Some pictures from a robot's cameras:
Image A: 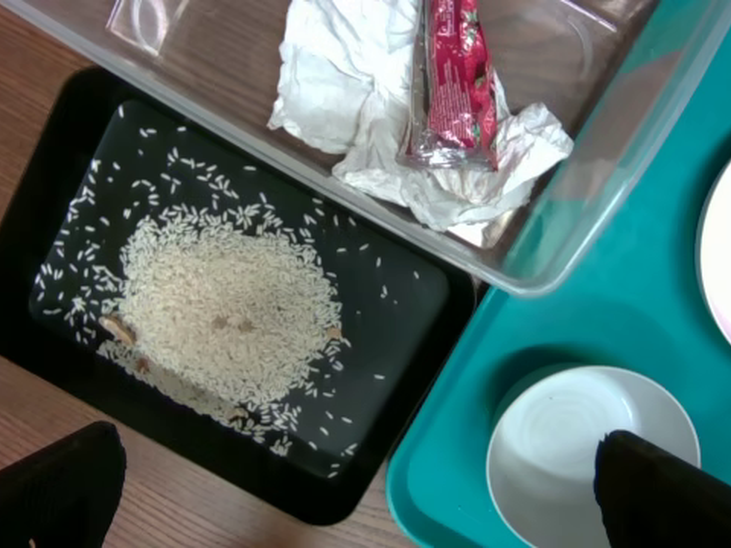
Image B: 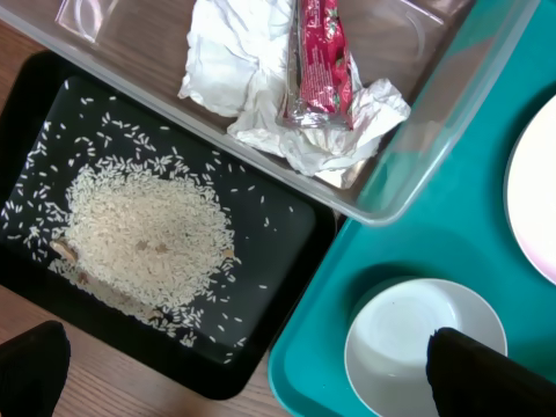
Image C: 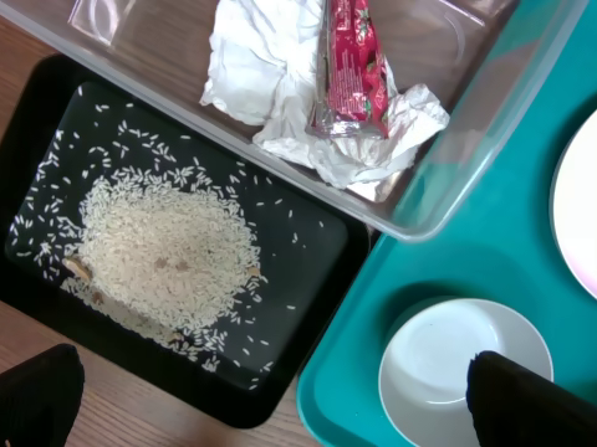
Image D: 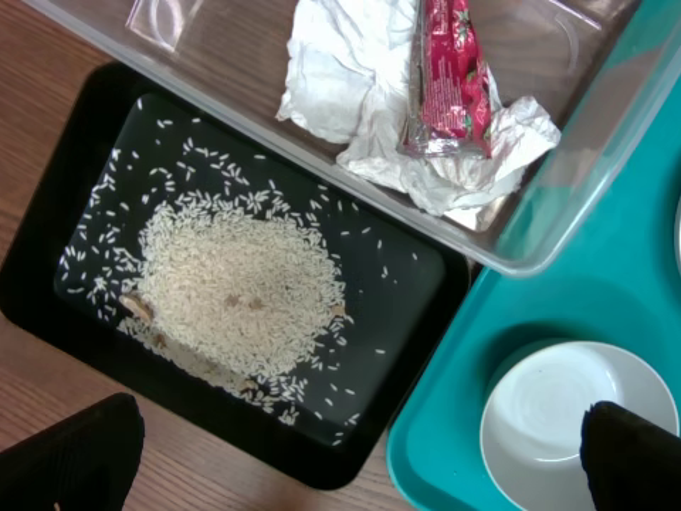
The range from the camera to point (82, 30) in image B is 29.5 centimetres.
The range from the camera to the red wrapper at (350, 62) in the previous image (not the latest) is 26.2 centimetres.
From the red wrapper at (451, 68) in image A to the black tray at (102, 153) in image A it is 22.5 centimetres.
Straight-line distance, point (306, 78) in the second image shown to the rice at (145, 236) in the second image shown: 18.6 centimetres.
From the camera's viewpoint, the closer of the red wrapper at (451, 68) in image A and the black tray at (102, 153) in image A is the red wrapper.
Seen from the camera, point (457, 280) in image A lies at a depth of 31.6 centimetres.
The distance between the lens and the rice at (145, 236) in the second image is 31.9 centimetres.
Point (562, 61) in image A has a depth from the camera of 30.1 centimetres.
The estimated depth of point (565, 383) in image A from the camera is 32.1 centimetres.
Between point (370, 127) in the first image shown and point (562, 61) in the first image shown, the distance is 12.6 centimetres.
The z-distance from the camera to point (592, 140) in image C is 30.8 centimetres.
